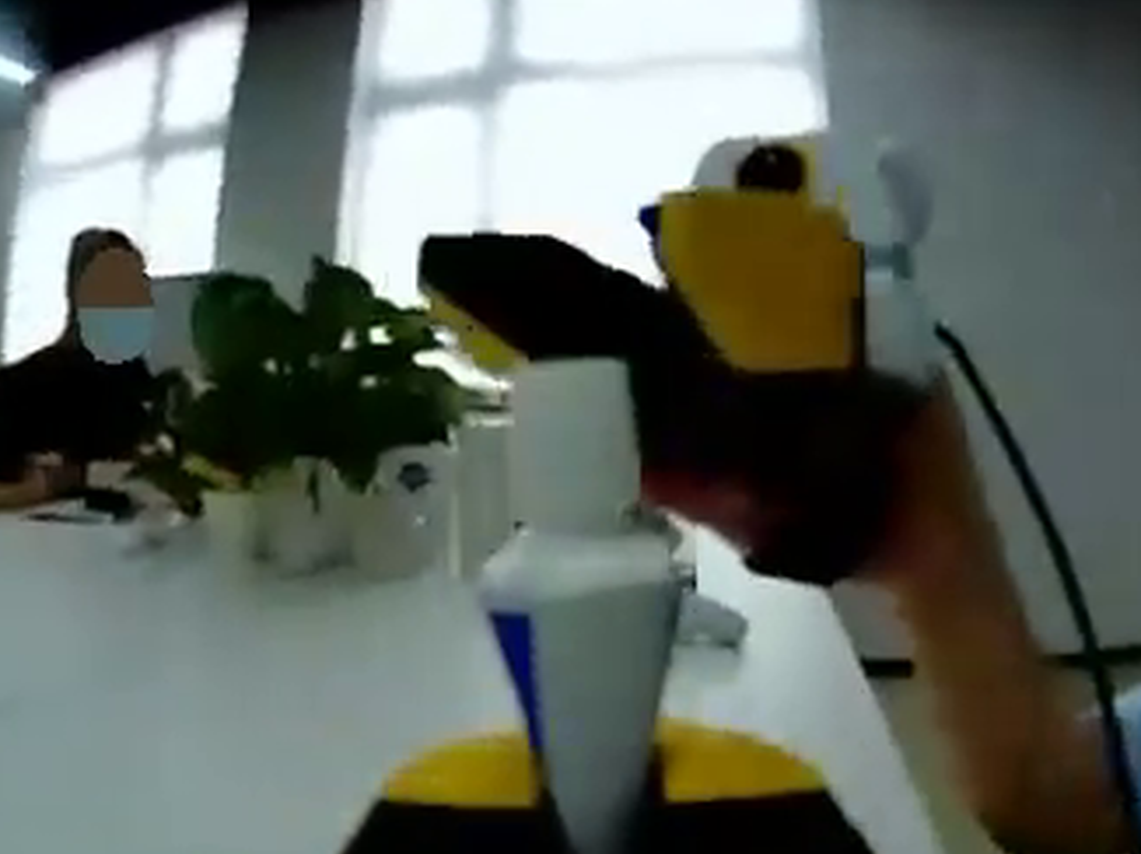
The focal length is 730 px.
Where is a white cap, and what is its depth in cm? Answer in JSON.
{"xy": [572, 453], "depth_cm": 8.4}
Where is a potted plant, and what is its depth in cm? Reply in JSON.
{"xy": [316, 411], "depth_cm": 80.0}
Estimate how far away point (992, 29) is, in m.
2.109
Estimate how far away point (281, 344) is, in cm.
80.5
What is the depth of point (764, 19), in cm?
234.3
